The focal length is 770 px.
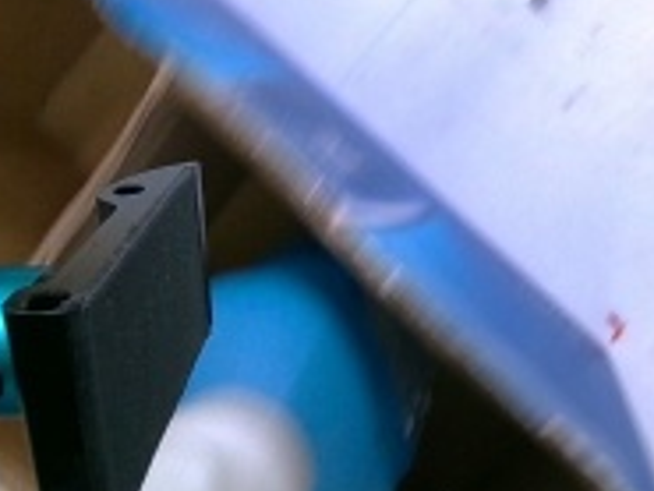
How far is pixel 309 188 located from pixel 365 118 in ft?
0.55

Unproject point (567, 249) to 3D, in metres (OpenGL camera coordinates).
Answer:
(0.099, -0.001, -0.308)

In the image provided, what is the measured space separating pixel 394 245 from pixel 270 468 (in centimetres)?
5.8

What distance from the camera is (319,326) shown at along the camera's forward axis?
0.17m

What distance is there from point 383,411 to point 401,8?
0.622 feet

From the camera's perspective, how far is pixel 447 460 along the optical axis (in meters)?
0.33

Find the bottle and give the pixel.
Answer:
(305, 393)

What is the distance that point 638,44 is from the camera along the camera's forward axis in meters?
0.29

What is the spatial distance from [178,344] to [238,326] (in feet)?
0.20

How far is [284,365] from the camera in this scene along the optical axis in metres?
0.15

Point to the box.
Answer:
(387, 188)

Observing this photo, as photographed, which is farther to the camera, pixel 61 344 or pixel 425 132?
pixel 425 132

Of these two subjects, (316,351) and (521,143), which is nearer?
(316,351)

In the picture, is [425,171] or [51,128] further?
[51,128]

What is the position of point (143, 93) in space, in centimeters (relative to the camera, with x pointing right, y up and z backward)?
(-7.9, 6.6, -33.6)

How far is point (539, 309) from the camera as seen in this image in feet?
0.92

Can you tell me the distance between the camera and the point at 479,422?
0.32 m

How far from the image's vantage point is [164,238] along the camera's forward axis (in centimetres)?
9.3

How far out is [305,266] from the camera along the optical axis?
18.3cm
